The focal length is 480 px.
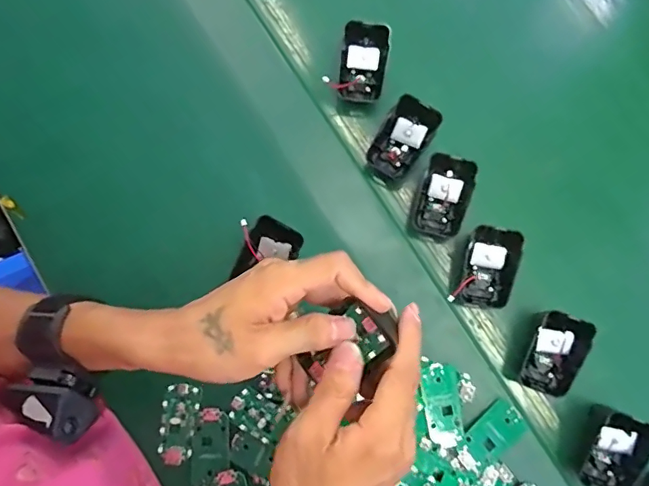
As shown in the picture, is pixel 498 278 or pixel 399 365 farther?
pixel 498 278

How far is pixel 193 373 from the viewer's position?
0.911ft

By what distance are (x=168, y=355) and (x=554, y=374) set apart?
12.42 inches

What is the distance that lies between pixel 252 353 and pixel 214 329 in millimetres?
25

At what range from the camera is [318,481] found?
26.1 centimetres

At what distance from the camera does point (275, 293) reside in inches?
10.90

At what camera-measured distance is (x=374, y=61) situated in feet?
1.480

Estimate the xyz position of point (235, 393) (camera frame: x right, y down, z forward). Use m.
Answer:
(-0.077, 0.129, 0.412)

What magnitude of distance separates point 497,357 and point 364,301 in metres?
0.200

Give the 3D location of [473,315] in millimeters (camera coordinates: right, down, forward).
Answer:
(134, 65, 431)

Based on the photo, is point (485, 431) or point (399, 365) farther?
point (485, 431)

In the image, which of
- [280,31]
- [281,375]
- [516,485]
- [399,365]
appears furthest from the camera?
[280,31]

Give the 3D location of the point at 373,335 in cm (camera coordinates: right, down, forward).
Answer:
(2.9, 5.5, 28.5)

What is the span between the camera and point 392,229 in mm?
433

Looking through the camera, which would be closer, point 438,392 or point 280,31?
point 438,392

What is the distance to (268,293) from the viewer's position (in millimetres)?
277

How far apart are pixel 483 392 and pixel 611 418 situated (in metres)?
0.097

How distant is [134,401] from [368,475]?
238 millimetres

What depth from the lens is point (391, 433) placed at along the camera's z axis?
26.5 cm

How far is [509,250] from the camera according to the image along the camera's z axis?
1.344ft

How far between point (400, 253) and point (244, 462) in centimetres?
22.1

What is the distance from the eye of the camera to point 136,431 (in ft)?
1.332

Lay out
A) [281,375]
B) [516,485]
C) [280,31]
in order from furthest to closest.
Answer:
1. [280,31]
2. [516,485]
3. [281,375]
